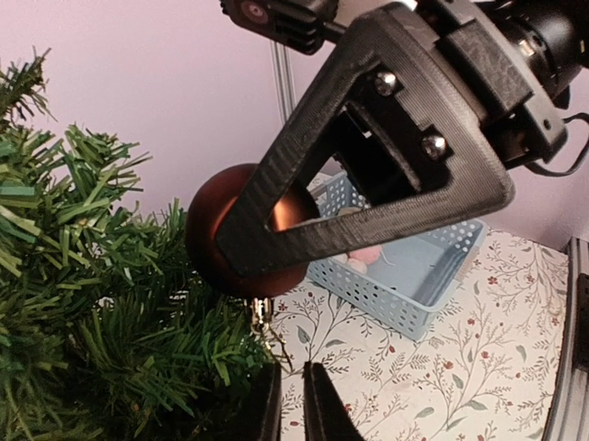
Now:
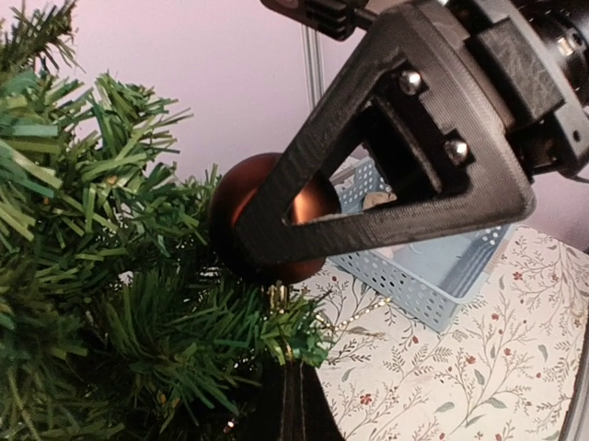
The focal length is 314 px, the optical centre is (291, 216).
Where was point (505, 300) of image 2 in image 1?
[481, 305]
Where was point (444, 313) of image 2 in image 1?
[417, 322]
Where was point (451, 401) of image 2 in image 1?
[431, 406]
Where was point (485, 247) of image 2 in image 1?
[458, 254]
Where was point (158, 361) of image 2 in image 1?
[125, 372]
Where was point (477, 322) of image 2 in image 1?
[453, 328]
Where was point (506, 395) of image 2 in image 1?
[486, 397]
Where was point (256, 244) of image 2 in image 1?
moved
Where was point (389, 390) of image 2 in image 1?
[369, 399]
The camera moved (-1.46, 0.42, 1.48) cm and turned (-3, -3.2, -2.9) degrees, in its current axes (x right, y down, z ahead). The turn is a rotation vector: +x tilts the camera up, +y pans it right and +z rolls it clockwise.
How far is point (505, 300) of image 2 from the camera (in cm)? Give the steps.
Match in image 1: (481, 305)
Lens distortion: too large to triangulate
Depth: about 37.7 cm
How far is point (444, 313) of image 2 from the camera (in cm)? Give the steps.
Match in image 1: (417, 322)
Lens distortion: too large to triangulate
Depth: about 33.3 cm
